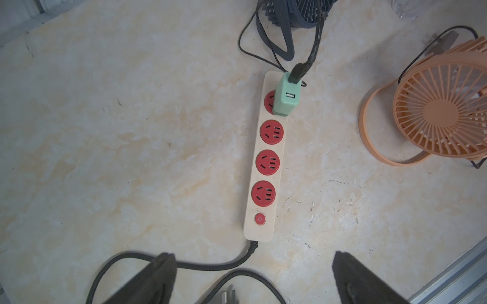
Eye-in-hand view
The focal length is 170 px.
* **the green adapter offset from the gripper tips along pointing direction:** 164 mm.
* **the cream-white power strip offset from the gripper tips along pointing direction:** 161 mm.
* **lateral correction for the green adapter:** 47 mm right.
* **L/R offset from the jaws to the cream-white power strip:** 25 mm right.
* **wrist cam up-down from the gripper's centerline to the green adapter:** 55 mm up.
